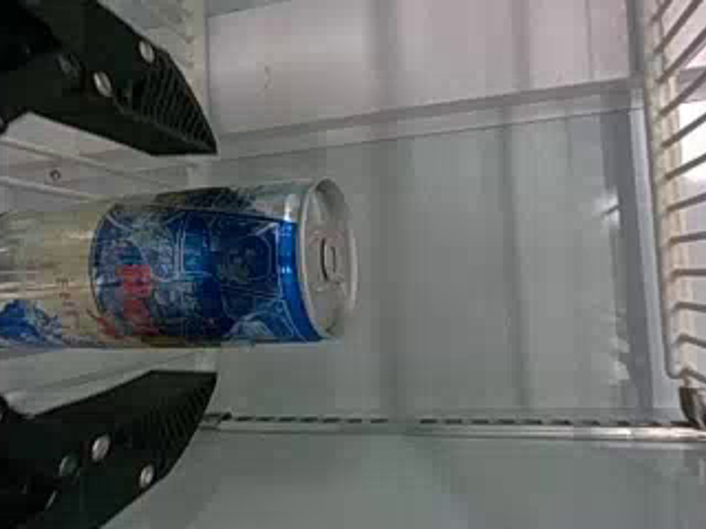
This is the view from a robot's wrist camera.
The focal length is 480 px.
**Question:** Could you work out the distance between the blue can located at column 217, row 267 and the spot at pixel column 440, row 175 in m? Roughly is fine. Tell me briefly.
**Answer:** It's about 0.20 m.

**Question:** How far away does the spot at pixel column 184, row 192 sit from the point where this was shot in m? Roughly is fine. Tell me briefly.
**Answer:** The camera is 0.16 m from the spot at pixel column 184, row 192.

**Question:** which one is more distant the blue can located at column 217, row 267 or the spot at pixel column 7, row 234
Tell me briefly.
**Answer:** That would be the spot at pixel column 7, row 234.

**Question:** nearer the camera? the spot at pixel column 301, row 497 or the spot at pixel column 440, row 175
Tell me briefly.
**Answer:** The spot at pixel column 301, row 497, I think.

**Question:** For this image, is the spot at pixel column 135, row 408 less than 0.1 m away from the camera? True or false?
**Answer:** false

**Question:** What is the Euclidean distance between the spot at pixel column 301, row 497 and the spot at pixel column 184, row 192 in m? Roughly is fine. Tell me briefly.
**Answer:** Straight line: 0.13 m.

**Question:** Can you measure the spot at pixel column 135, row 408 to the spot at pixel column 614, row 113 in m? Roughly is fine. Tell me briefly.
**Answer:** Looks like 0.28 m.

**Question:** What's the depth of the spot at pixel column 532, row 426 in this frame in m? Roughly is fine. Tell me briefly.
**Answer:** I'd say 0.25 m.

